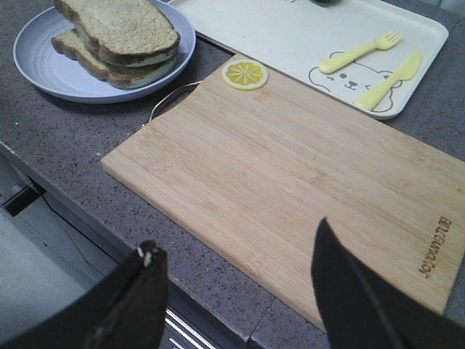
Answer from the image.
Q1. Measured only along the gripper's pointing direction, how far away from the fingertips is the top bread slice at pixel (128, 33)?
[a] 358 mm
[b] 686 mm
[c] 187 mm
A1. a

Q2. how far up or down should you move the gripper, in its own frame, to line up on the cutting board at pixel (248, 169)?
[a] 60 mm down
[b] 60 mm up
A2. a

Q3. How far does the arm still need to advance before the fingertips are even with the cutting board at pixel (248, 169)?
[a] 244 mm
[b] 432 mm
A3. a

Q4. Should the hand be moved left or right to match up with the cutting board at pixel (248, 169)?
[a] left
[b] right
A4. b

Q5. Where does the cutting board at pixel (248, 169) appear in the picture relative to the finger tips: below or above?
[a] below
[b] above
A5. b

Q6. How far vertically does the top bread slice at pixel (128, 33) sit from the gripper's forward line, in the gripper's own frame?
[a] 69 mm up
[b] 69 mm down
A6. a

